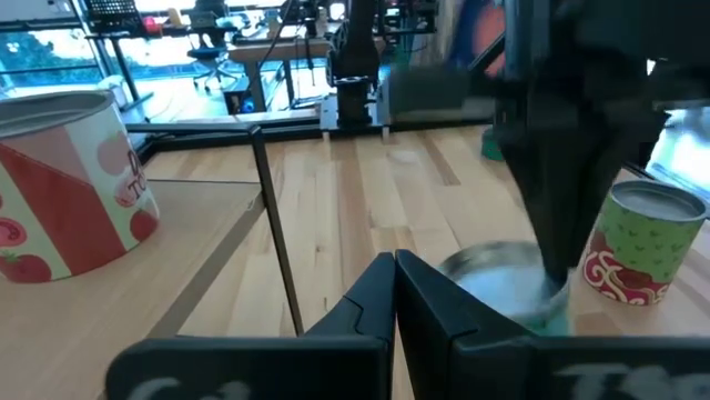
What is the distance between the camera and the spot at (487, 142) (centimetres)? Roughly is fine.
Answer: 54 cm
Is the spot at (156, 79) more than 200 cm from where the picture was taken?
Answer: yes
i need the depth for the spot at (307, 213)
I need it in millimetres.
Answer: 440 mm
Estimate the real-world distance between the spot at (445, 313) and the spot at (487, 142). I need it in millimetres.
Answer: 519 mm
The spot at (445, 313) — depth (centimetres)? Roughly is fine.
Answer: 7 cm
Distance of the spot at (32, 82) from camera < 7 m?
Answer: yes
